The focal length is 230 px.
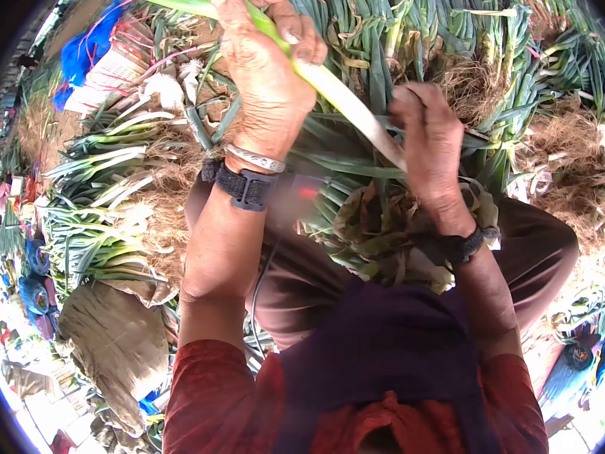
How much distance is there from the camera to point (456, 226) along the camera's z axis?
0.639 ft

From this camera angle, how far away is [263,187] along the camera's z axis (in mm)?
196

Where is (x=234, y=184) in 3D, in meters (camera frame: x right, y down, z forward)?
(-0.058, -0.036, 0.191)

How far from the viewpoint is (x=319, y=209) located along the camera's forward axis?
1.927ft

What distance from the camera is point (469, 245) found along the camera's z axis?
19.9 centimetres

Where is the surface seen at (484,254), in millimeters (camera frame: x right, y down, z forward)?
(202, 30, 199)

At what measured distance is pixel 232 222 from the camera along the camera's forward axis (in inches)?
8.18

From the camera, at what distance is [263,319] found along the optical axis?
33.3 cm

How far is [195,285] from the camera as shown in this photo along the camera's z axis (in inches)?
9.19

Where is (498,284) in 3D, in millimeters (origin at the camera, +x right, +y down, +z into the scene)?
(232, 69, 197)

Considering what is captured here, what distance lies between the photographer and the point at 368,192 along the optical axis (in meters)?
0.52

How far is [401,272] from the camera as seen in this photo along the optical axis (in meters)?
0.49
